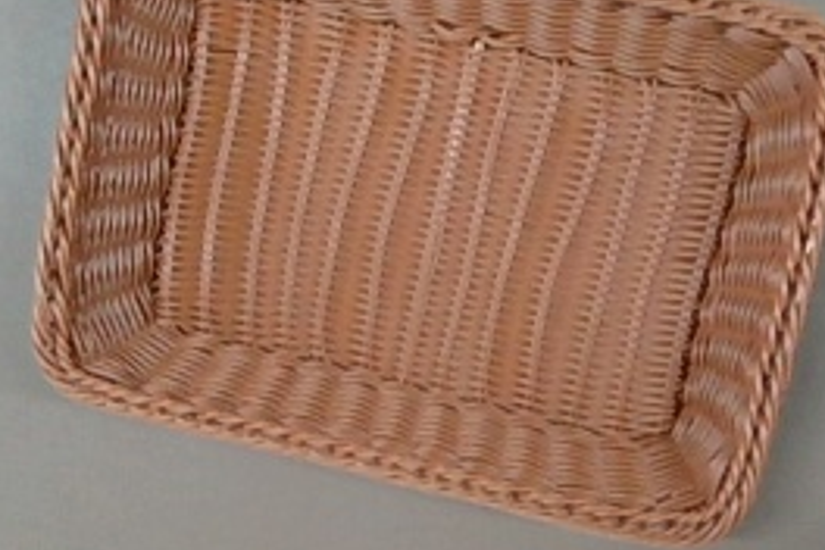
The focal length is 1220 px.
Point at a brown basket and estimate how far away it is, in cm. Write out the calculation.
Position in the image: (114, 182)
Edges: (60, 125), (806, 293)
Size in pixels = √((806 − 60)² + (293 − 125)²) = 765 px
Real size ≈ 34.4 cm
Distance from the camera = focal length × real size ÷ size in pixels = 1220 × 34.4 ÷ 765 = 54.9 cm
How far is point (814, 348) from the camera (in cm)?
59.8
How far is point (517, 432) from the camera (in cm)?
60.1
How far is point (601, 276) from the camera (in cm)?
59.8
